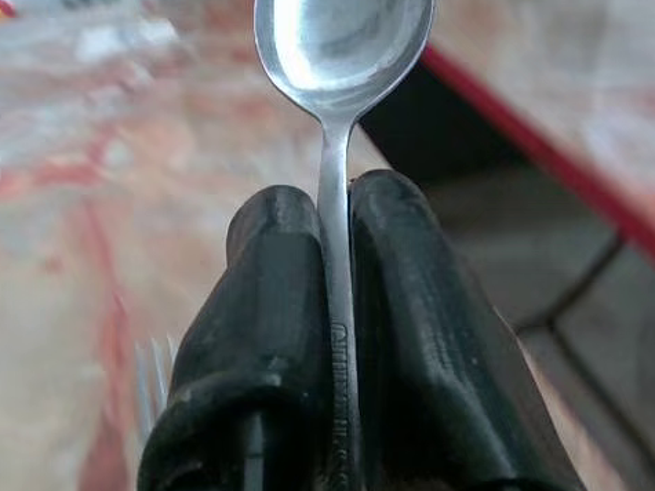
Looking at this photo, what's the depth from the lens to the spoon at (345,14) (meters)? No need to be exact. 0.12
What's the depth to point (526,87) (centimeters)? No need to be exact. 37
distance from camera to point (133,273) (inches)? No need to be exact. 10
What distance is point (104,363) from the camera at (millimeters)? 220
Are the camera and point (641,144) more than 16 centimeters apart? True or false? true
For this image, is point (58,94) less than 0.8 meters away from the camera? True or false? true
